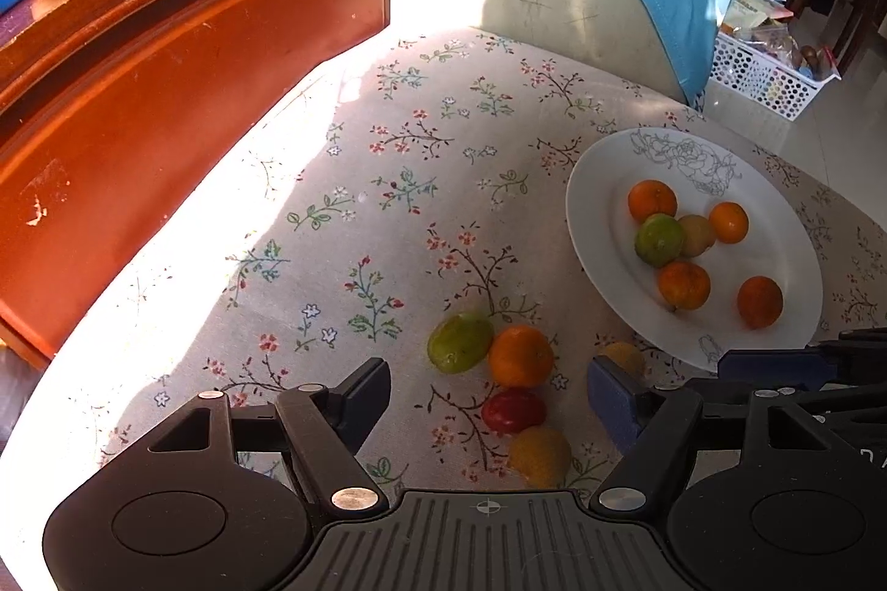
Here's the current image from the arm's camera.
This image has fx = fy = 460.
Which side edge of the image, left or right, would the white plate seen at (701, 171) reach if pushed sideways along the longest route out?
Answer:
left
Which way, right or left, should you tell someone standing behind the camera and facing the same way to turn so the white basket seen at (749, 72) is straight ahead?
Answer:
right
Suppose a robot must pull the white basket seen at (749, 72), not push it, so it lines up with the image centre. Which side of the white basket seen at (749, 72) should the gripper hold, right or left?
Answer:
left
